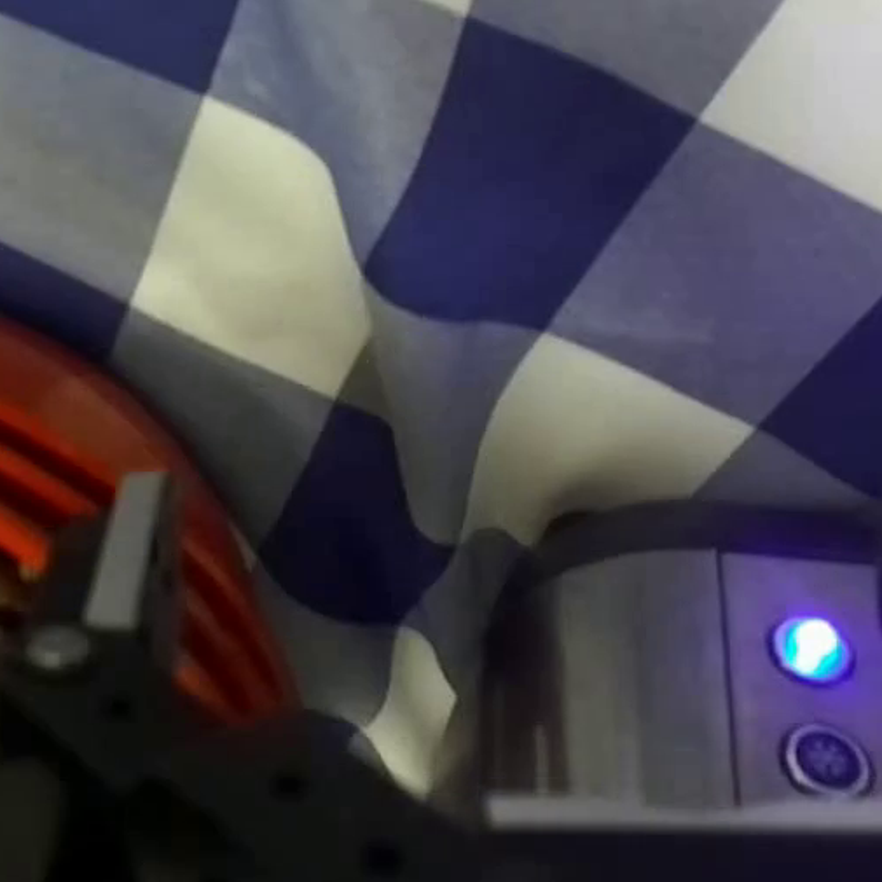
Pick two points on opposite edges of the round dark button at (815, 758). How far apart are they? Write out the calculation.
Real size ≈ 1.1 cm
Opposite edges: (784, 756), (871, 763)
Size in the image = sqrt((871 - 784)^2 + (763 - 756)^2) = 87 px
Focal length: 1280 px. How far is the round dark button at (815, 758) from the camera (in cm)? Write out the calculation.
Distance = focal length * real size / size in the image = 1280 * 1.1 / 87 = 16.2 cm
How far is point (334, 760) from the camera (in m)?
0.094
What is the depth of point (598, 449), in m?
0.220
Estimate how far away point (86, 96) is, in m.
0.201
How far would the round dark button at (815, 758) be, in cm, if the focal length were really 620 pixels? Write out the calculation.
Distance = focal length * real size / size in the image = 620 * 1.1 / 87 = 7.8 cm
